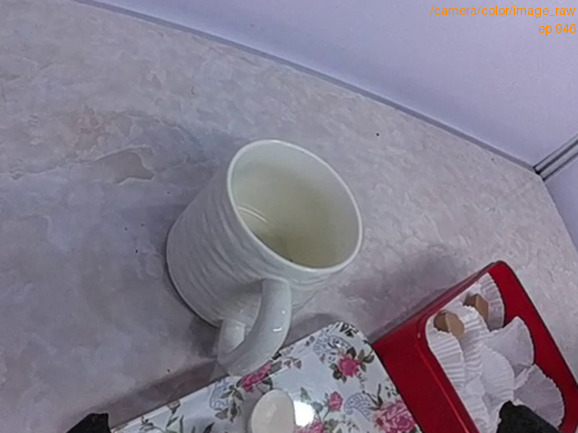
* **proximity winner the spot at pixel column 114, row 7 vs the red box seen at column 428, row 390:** The red box seen at column 428, row 390.
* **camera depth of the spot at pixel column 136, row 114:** 13.2 inches.
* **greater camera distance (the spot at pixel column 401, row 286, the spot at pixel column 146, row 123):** The spot at pixel column 401, row 286.
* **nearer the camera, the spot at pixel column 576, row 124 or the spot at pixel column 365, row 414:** The spot at pixel column 365, row 414.
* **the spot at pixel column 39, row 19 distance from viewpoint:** 12.9 inches.
